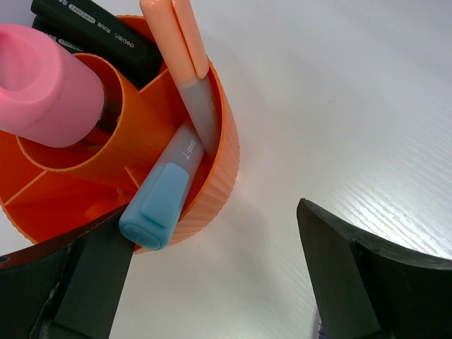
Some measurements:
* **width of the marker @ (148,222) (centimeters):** 2.0
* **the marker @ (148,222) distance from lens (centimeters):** 11.4
